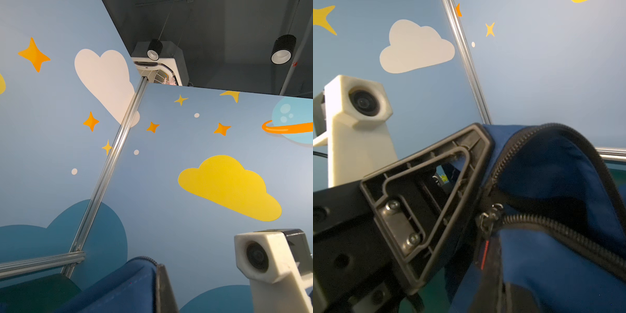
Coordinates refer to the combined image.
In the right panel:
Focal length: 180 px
By how much does the camera's distance to pixel x=496, y=98 exceed its distance to pixel x=493, y=251? Answer: 0.723 m.
Which of pixel x=346, y=65 or pixel x=514, y=258 is the shorter distance from the camera? Answer: Pixel x=514, y=258.
If you measured straight from pixel x=542, y=57 to pixel x=330, y=185 with a ruler, what would you get? Answer: 0.635 m.
